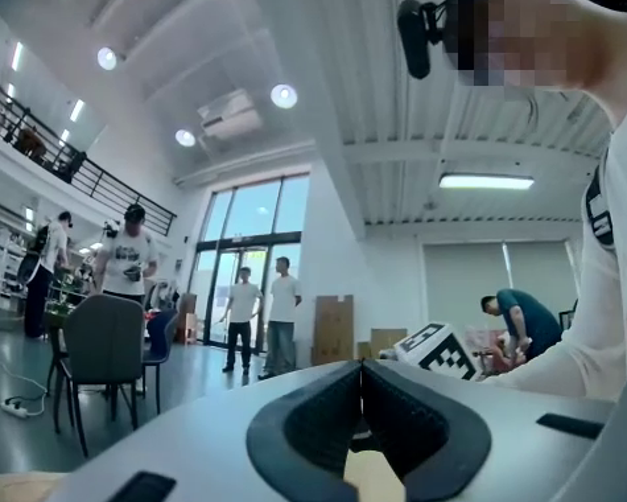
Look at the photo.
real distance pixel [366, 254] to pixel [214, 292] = 3.39 m
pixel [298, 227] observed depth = 4.21 m
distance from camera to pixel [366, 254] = 3.64 m
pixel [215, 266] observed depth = 4.52 m
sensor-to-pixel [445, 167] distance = 2.11 m
